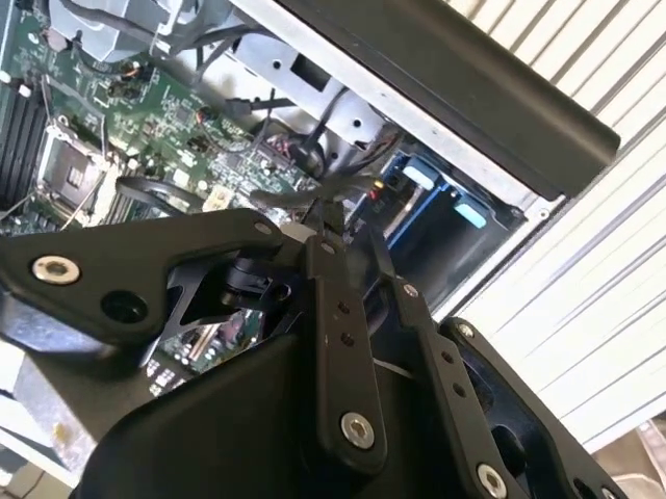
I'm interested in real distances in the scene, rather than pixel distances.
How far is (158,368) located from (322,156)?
30.6 centimetres

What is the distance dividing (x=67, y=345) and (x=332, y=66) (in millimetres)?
155

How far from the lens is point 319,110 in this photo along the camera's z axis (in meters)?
0.255

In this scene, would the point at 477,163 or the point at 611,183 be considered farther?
the point at 611,183

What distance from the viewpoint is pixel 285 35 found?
0.179 meters

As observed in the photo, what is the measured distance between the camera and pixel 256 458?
0.060 meters

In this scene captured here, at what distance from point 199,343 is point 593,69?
43.6 centimetres

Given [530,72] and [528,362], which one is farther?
[528,362]

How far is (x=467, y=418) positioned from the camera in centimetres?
7.4

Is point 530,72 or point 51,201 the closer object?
point 530,72

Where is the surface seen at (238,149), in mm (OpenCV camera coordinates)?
(-81, -87, 361)

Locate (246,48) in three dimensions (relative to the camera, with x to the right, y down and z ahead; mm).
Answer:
(-52, -123, 251)

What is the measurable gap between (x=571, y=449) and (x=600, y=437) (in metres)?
0.436

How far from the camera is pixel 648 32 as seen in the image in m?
0.285

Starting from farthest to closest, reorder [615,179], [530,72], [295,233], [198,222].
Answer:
[615,179] → [530,72] → [295,233] → [198,222]

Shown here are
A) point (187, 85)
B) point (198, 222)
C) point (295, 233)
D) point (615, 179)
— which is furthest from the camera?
point (187, 85)

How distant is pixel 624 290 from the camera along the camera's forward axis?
356 millimetres

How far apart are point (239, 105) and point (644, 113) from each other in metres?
0.305

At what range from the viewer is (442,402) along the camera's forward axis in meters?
0.076

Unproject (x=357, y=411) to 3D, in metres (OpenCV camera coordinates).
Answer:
(0.004, 0.026, 0.067)

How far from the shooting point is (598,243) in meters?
0.347

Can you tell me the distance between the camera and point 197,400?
63mm

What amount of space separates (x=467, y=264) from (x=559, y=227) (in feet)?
0.553
